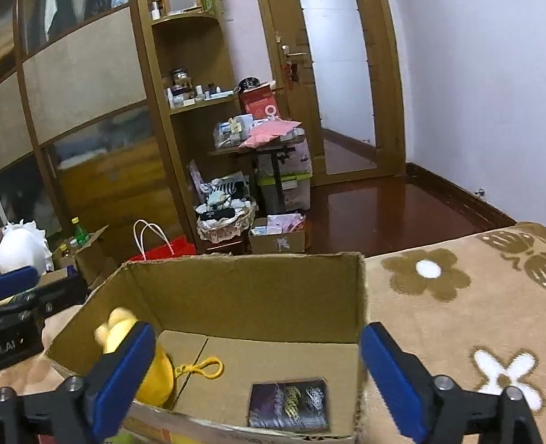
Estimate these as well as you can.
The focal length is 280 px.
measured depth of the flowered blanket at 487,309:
23.8 centimeters
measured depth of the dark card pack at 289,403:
18.4 centimeters
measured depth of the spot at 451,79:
124.2 centimeters
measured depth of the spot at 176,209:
126.0 centimeters
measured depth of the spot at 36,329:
8.8 centimeters
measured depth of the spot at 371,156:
194.8 centimeters
